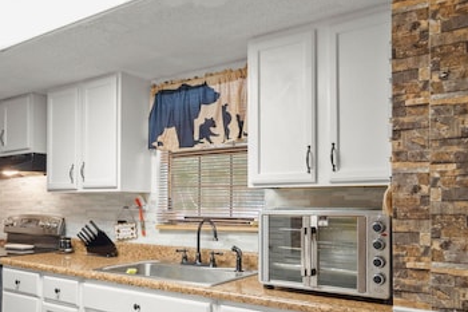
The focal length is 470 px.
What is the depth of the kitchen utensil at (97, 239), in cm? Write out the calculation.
Opposite edges: (86, 223), (116, 256)
Actual size ~ 34.2 cm
Size in pixels = sqrt((116 - 86)**2 + (256 - 223)**2) = 45 px
Distance = focal length * actual size / size in pixels = 470 * 34.2 / 45 = 357.2 cm
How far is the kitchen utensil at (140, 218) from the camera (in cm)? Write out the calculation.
Opposite edges: (138, 196), (144, 236)
Actual size ~ 30.2 cm
Size in pixels = sqrt((144 - 138)**2 + (236 - 196)**2) = 40 px
Distance = focal length * actual size / size in pixels = 470 * 30.2 / 40 = 354.9 cm
